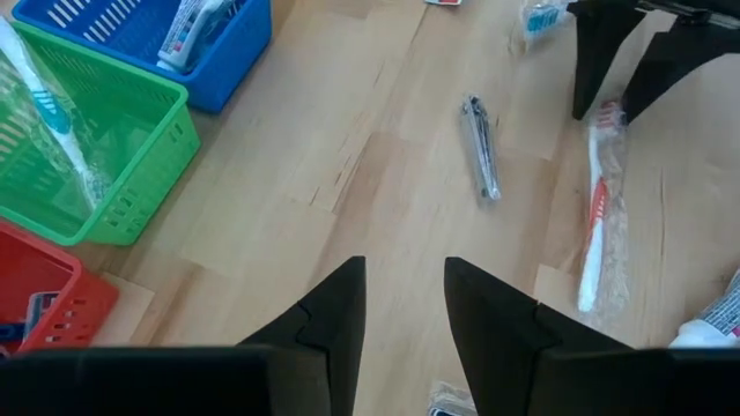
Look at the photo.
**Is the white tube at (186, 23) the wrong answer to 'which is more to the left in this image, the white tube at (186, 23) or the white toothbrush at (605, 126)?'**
no

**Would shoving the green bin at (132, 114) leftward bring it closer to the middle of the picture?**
no

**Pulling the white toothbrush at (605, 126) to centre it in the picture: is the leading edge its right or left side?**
left

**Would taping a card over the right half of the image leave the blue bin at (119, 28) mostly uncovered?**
yes

